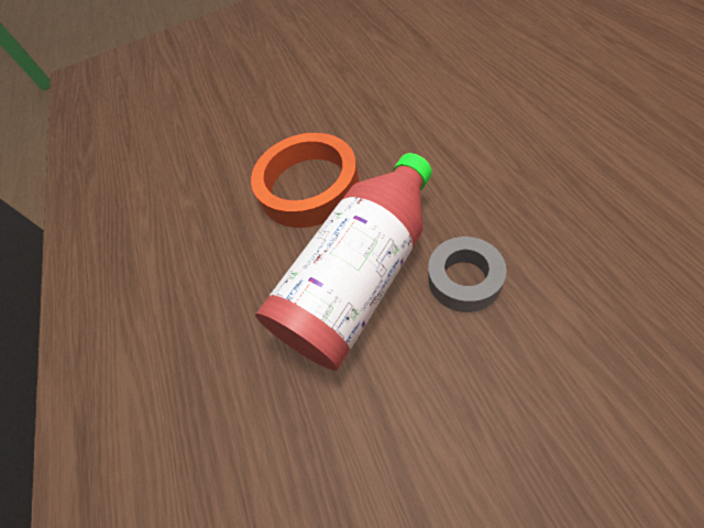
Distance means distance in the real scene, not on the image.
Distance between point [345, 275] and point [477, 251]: 11.0 cm
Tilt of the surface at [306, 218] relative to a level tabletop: 90 degrees
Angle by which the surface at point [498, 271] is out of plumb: 90 degrees
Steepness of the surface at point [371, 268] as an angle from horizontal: 49 degrees
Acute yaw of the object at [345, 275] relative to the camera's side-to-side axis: 58 degrees
